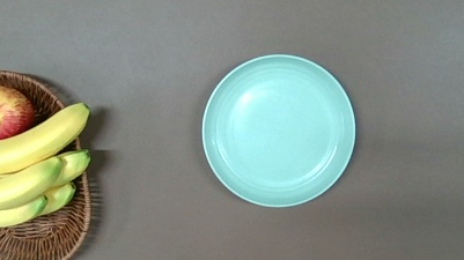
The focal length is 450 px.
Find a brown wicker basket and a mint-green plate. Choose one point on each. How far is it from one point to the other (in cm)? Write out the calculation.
Brown wicker basket: at (41, 244), depth ≈ 64.5 cm
Mint-green plate: at (279, 120), depth ≈ 60.0 cm
Difference across the image ≈ 38.1 cm
Depth difference = 64.5 − 60.0 = 4.5 cm
Distance = √(difference across the image² + depth difference²) = √(38.1² + 4.5²) = 38.4 cm
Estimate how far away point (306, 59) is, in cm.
58.6
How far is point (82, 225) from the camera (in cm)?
61.8
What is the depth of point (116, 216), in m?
0.644
